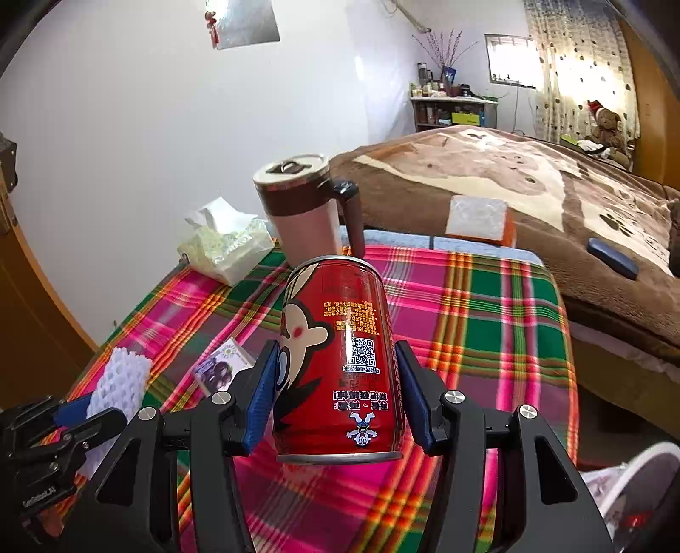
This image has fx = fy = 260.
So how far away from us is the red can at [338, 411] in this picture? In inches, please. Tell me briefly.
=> Along the camera's viewing axis, the red can at [338, 411] is 3.1 inches out.
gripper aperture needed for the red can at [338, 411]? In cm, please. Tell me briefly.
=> The estimated width of the red can at [338, 411] is 4.6 centimeters.
